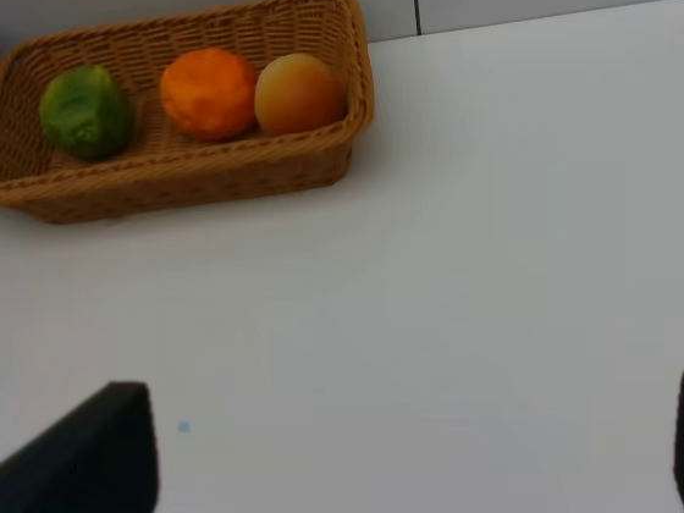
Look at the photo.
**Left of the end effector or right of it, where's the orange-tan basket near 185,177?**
left

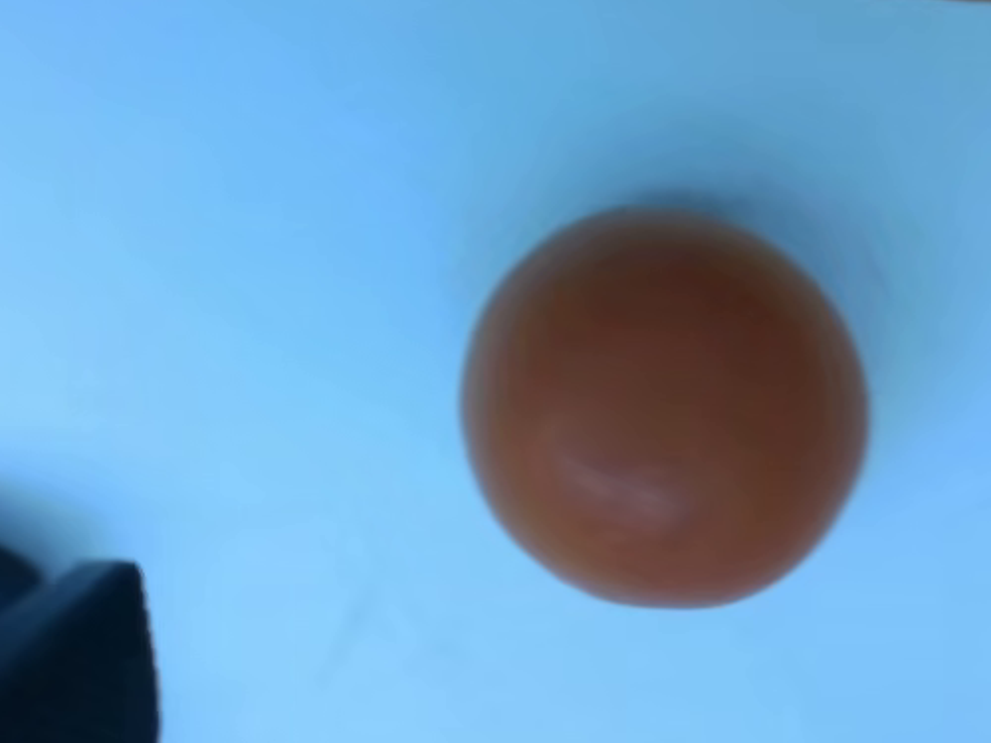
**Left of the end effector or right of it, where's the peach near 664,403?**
right

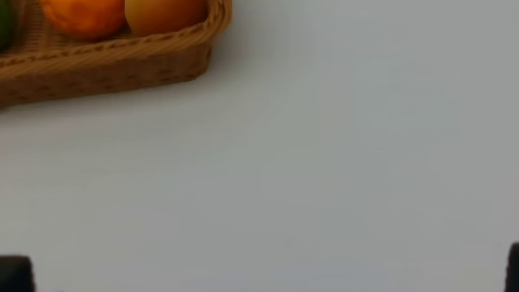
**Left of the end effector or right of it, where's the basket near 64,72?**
left

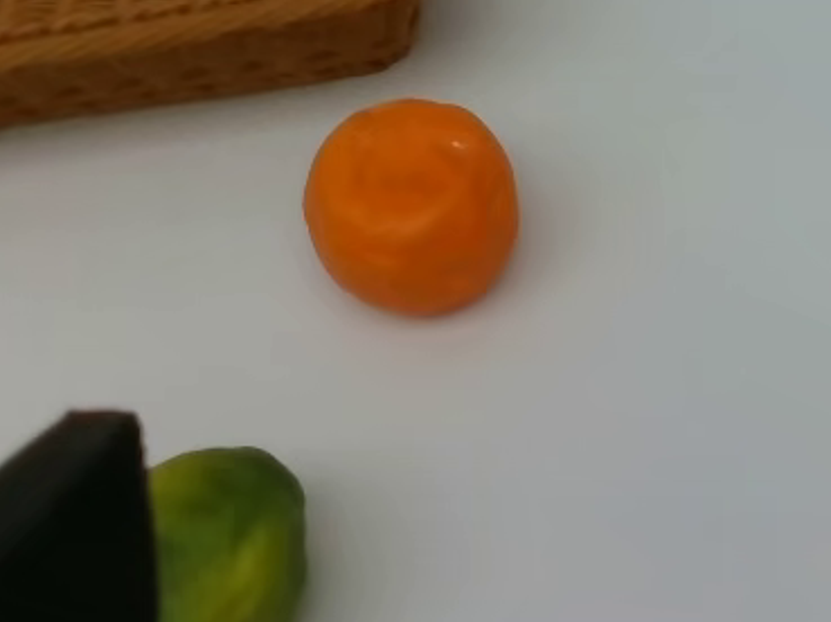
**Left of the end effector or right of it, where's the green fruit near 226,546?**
left

